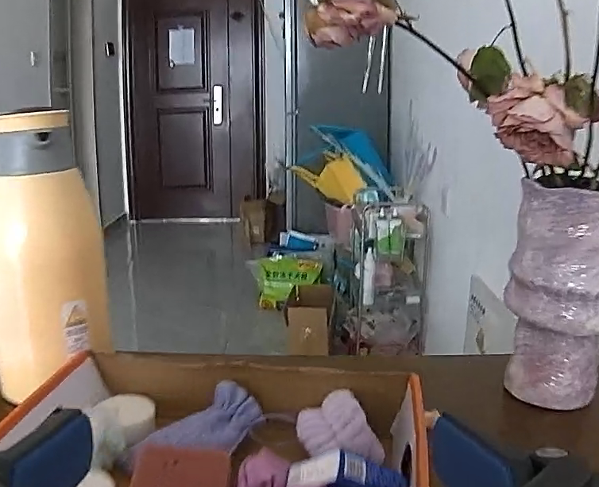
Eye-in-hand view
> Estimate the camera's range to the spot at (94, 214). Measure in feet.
roughly 2.0 ft
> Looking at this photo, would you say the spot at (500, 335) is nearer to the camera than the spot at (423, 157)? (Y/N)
Y
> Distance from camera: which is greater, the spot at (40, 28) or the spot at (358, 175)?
the spot at (40, 28)
